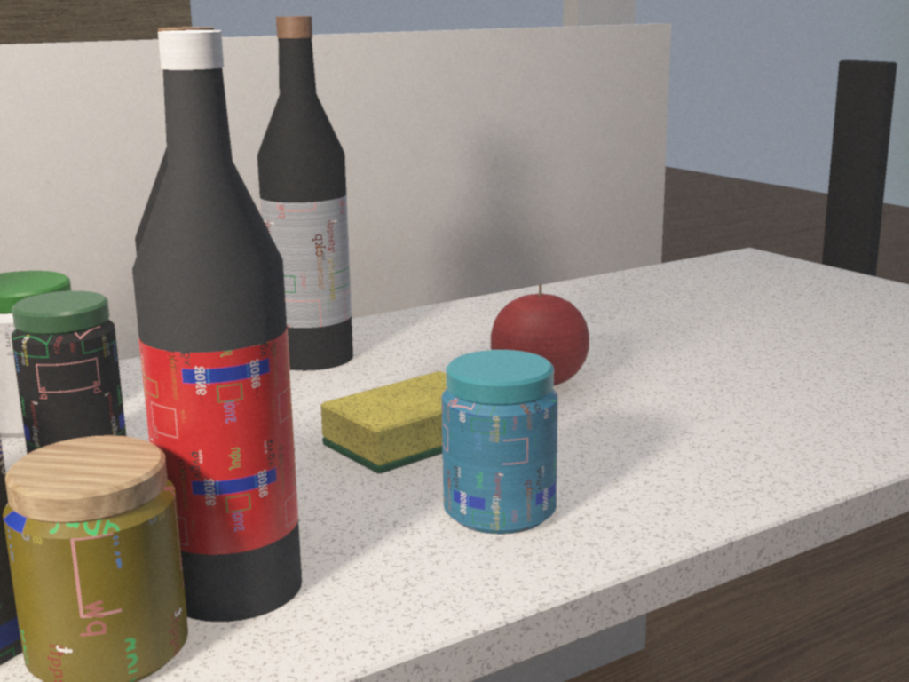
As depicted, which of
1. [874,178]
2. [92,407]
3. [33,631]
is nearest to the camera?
[33,631]

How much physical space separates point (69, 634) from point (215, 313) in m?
0.164

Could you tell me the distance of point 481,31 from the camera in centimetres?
135.6

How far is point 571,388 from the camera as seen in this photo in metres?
0.939

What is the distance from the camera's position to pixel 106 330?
2.467 feet

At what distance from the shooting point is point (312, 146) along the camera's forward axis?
0.941m

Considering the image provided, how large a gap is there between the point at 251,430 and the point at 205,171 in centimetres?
13.1

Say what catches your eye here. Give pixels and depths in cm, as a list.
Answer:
- sponge (387,424): 77.5 cm

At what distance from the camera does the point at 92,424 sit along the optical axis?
752mm

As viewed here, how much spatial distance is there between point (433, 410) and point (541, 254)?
28.41 inches

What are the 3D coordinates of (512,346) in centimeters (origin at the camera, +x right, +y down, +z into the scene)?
(4.7, 0.5, 90.7)

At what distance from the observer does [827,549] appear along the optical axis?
6.915ft

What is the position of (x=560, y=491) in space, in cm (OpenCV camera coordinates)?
(7.1, 10.0, 74.5)

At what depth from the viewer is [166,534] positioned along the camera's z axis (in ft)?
1.761

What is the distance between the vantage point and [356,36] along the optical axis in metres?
1.269

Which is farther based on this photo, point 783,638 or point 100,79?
point 783,638

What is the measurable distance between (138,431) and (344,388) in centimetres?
17.6

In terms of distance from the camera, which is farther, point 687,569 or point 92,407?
point 92,407
